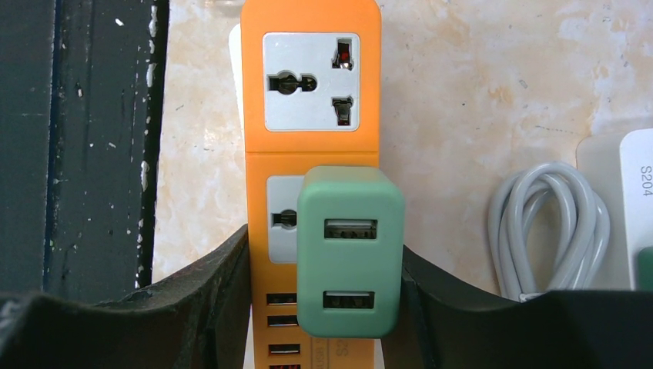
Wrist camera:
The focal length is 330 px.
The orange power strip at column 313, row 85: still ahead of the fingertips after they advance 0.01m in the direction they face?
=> yes
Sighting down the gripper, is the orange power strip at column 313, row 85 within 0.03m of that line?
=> no
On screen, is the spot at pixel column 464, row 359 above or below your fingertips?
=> below
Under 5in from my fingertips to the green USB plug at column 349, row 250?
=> yes
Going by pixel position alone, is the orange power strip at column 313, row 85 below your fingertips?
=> no
